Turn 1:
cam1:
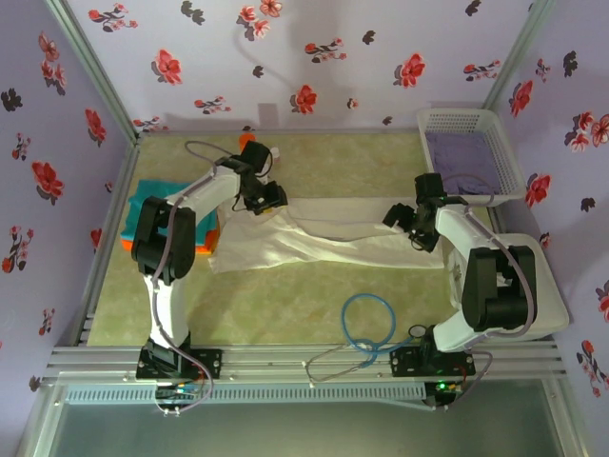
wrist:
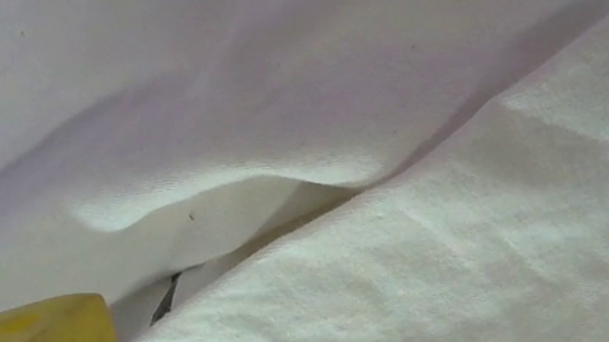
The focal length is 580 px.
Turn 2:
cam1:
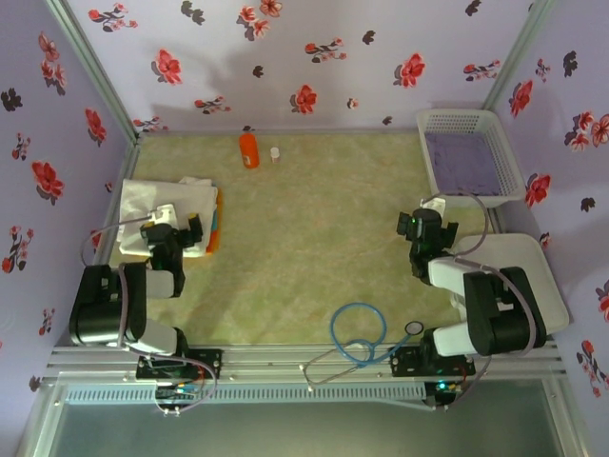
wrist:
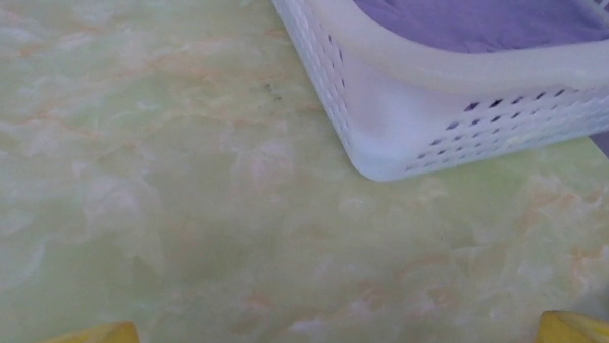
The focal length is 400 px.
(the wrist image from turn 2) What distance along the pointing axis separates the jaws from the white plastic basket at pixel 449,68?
3.9 cm
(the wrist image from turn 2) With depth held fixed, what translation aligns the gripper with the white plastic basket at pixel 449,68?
right by 3.0 cm, then up by 5.5 cm
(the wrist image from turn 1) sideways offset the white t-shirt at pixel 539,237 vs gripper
right by 3.5 cm
